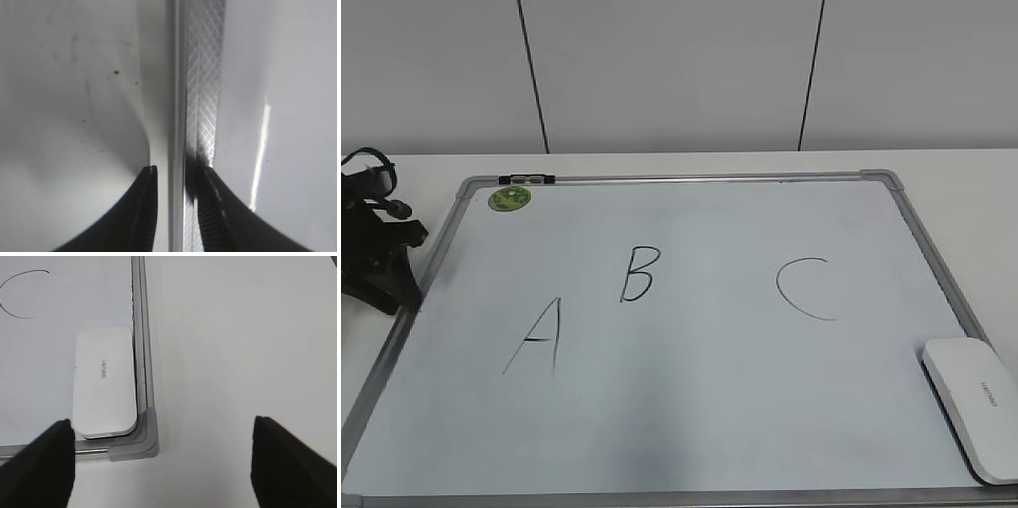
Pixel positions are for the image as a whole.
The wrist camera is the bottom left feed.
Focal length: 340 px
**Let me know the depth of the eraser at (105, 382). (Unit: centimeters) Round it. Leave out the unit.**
34

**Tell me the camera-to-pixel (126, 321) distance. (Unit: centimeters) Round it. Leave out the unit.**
42

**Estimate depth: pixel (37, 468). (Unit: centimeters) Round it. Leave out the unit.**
9

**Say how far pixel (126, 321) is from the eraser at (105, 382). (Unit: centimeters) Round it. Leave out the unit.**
11

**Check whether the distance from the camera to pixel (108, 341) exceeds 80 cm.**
No.

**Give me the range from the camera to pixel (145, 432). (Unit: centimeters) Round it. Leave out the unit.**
33

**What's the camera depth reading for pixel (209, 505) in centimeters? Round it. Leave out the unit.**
31

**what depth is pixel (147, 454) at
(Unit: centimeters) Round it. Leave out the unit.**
32

